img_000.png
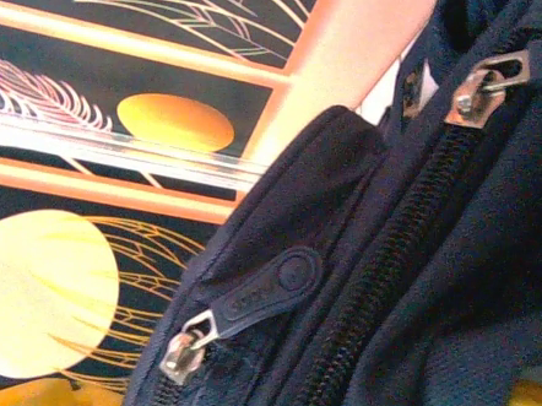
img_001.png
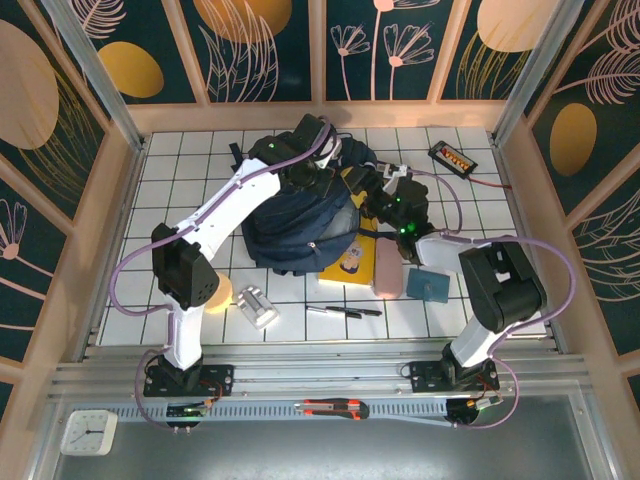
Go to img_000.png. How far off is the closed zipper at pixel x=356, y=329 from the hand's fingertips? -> About 3.3 cm straight-line.
